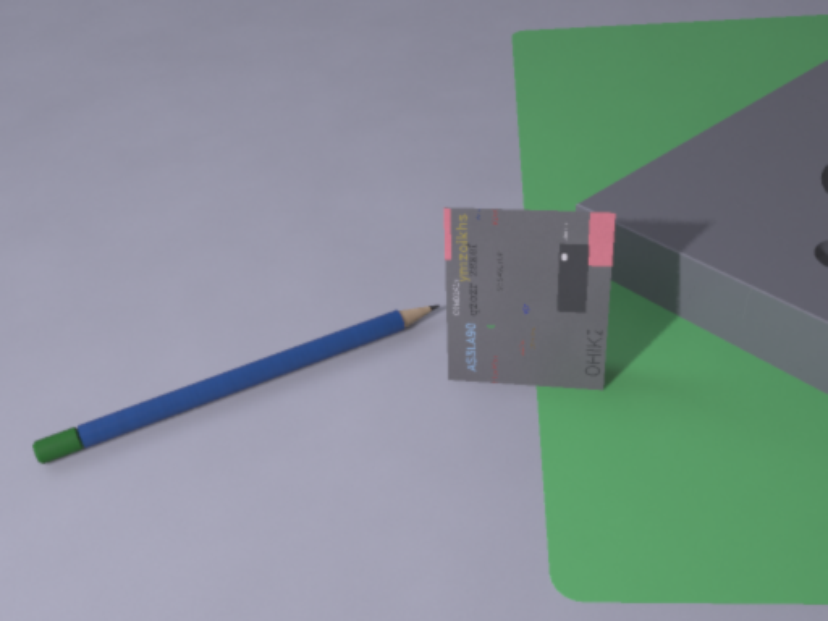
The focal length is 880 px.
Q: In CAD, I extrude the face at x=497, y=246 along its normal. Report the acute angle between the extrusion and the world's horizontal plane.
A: 11 degrees
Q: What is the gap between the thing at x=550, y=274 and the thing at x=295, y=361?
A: 0.8in
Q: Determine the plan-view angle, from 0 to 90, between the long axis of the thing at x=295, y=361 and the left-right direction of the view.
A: 26 degrees
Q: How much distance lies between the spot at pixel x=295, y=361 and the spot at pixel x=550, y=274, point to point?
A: 3.4in
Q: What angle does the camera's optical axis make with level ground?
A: 38 degrees
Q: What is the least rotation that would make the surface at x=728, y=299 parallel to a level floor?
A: 90 degrees
